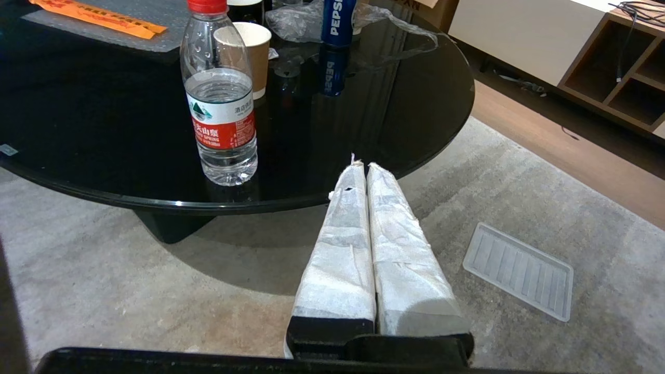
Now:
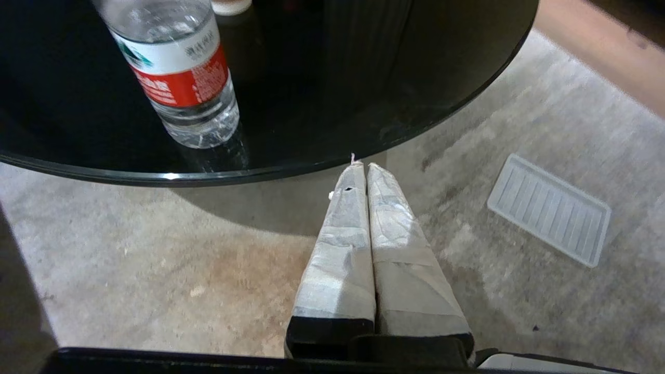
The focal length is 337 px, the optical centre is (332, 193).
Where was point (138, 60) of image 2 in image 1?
[202, 114]
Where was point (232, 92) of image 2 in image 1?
[255, 146]
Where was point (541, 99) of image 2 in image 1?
[499, 178]
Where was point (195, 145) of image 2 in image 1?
[223, 183]
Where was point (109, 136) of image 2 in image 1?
[157, 177]
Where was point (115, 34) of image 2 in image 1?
[190, 97]
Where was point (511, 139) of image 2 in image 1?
[478, 211]
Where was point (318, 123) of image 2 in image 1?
[315, 171]
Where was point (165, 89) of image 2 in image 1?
[215, 135]
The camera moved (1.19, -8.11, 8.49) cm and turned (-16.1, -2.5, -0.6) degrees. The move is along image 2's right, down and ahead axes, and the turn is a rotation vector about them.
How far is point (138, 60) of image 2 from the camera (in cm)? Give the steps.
Same point in image 1: (202, 114)
Lens distortion: small
Without the rotation = (202, 114) rotated by (16.1, 2.5, 0.6) degrees = (206, 5)
Shift in x = 206 - 138 = 68 px
Pixels from centre = 206 - 332 = -126 px
Depth = (focal length * move right - pixels from centre * move ahead) / shift = (337 * 1.19 - (-126) * 8.49) / 68 = (401.03 - (-1069.74)) / 68 = 1470.77 / 68 = 21.6 cm
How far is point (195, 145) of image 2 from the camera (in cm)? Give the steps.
Same point in image 1: (223, 183)
Lens distortion: small
Without the rotation = (223, 183) rotated by (16.1, 2.5, 0.6) degrees = (235, 84)
Shift in y = 84 - 145 = -61 px
Pixels from centre = 84 - 193 = -109 px
Depth = (focal length * move down - pixels from centre * move ahead) / shift = (337 * (-8.11) - (-109) * 8.49) / (-61) = (-2733.07 - (-925.41)) / (-61) = -1807.66 / (-61) = 29.6 cm
